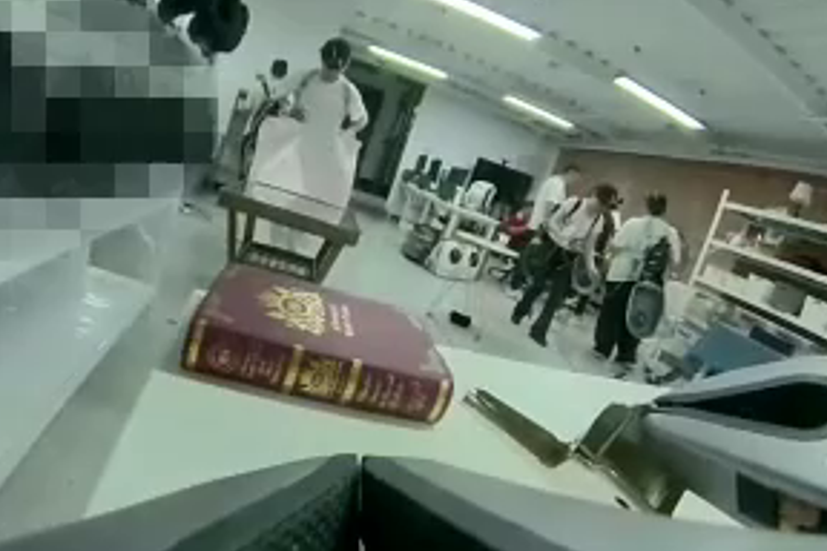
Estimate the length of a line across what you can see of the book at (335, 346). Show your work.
Actual size ~ 21.3 cm
Edges: (197, 313), (448, 374)
Size in the image = sqrt((448 - 197)**2 + (374 - 313)**2) = 258 px
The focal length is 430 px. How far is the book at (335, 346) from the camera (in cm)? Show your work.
Depth = focal length * actual size / size in the image = 430 * 21.3 / 258 = 35.5 cm
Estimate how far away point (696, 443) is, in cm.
13.3
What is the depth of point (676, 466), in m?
0.140
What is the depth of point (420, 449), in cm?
31.8
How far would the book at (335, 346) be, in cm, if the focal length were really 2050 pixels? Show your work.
Depth = focal length * actual size / size in the image = 2050 * 21.3 / 258 = 169.2 cm
